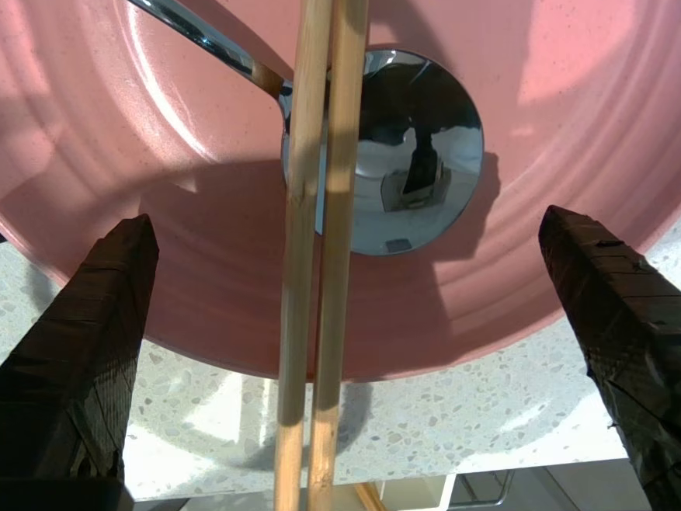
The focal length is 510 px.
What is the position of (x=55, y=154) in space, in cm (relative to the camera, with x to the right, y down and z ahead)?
(-6.9, -2.4, 11.7)

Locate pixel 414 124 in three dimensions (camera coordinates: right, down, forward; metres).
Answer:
(0.019, -0.035, 0.135)

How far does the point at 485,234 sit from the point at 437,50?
2.13 inches

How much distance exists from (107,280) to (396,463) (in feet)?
0.437

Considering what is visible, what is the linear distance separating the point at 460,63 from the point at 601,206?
5.7 centimetres

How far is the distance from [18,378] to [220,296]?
0.071 m

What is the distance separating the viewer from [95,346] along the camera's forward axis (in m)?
0.077

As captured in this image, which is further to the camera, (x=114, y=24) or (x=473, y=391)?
(x=473, y=391)

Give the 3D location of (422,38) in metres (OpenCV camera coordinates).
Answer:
(0.021, -0.057, 0.135)

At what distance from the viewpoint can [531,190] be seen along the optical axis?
0.154m

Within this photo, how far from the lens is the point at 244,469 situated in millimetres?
176

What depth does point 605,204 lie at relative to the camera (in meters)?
0.147

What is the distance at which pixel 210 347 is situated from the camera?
0.132 meters

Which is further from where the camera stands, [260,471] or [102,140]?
[260,471]

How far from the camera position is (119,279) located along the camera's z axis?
0.094 m

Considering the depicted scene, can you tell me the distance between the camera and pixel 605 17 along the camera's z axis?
0.142 meters

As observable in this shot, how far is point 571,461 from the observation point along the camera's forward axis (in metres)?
0.202

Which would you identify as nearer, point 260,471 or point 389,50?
point 389,50

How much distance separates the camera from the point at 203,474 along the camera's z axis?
0.570 feet

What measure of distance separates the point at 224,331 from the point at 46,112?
0.070 m
